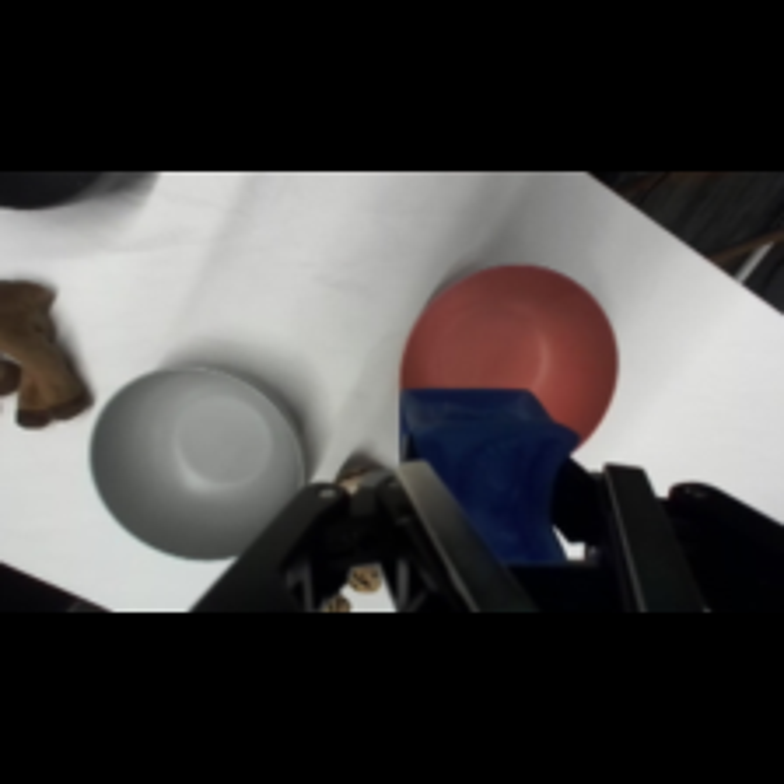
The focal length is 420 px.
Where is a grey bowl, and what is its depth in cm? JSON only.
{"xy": [194, 463], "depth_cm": 40.1}
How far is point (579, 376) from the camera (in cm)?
36.7
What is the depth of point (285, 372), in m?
0.388
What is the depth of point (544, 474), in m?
0.132
